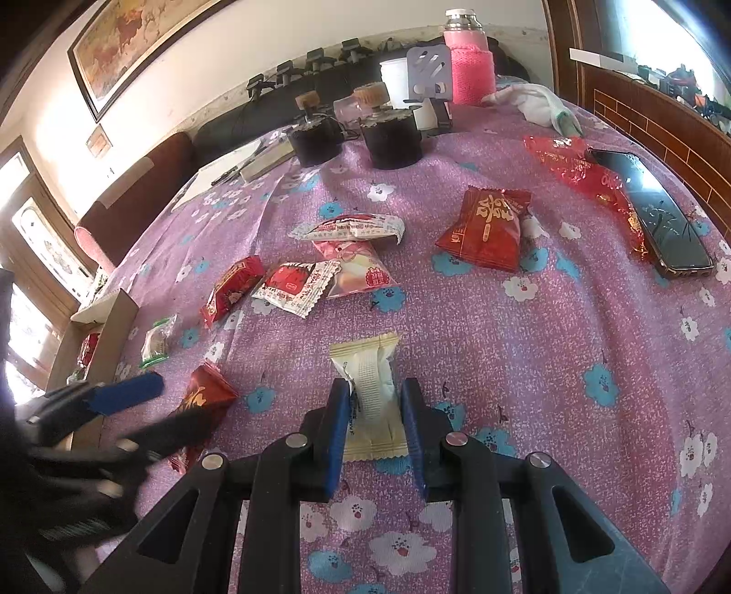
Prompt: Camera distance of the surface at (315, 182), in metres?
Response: 0.269 metres.

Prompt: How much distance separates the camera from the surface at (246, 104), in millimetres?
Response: 1094 millimetres.

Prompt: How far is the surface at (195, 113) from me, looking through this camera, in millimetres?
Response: 1187 millimetres.

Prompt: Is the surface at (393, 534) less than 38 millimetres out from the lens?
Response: No.

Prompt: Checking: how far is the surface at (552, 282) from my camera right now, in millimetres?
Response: 137 millimetres.

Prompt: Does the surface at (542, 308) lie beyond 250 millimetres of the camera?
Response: No.

